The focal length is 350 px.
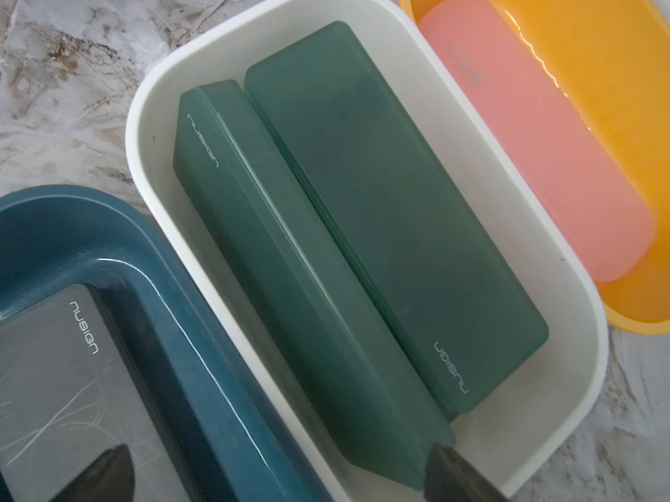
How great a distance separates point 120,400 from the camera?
15.3cm

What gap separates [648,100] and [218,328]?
31.9 centimetres

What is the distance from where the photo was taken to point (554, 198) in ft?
0.877

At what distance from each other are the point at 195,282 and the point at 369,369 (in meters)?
0.082

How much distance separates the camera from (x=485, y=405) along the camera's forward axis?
20.9 cm

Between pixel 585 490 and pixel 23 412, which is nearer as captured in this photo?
pixel 23 412

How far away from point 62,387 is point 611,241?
348 mm

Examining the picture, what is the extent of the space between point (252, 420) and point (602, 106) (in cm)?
32.3

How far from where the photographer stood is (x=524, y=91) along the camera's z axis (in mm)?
279

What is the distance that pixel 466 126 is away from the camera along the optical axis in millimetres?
200

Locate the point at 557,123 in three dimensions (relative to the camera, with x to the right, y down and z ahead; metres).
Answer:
(0.154, -0.083, 0.282)

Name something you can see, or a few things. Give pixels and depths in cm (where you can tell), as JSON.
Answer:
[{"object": "dark blue storage box", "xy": [168, 292]}, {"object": "pink case", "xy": [535, 136], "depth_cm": 27.3}, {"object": "black case", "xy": [49, 378], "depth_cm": 14.6}]

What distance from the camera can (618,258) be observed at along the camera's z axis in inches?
10.76

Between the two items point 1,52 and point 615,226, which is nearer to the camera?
point 1,52

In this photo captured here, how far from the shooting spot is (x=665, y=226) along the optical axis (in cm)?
28.5

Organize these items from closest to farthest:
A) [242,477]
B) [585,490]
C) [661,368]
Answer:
[242,477], [585,490], [661,368]

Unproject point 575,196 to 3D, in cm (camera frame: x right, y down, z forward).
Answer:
(16.2, -3.4, 27.3)

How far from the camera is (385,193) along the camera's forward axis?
188 millimetres
